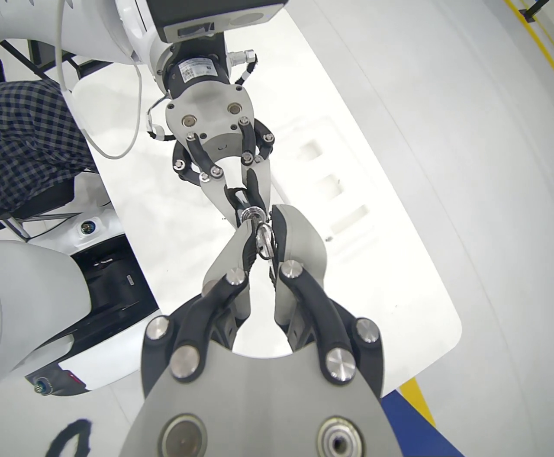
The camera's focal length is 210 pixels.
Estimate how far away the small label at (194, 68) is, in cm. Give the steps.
True size ≈ 3.0 cm
Endpoints: (180, 72), (213, 65)
Apparent size = √((213 - 180)² + (72 - 65)²) = 34 px
Depth = focal length × true size / apparent size = 210 × 3.0 / 34 = 18.5 cm
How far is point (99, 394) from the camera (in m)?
0.972
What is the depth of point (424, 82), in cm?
127.6
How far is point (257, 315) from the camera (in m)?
0.446
